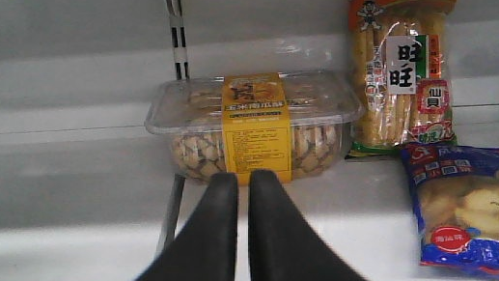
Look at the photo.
Question: Turning the picture 90 degrees clockwise into portrait, which half would hold the blue bag seen at column 477, row 205, the top or bottom? Return JSON.
Answer: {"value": "bottom"}

Question: If you counted objects on each side of the photo's vertical midline, which side's count, left or right, would include the blue bag seen at column 477, row 205? Return JSON.
Answer: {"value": "right"}

